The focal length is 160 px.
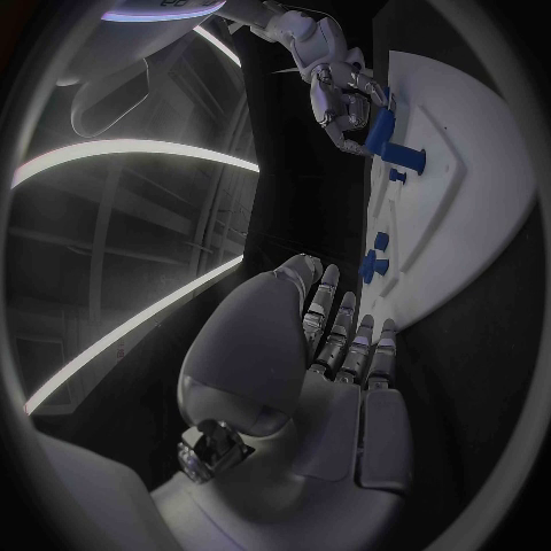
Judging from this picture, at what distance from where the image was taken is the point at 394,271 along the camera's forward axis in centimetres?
14.1

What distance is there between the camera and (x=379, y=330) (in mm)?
168

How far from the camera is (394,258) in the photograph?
0.478 ft

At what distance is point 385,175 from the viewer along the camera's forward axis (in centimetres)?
19.9
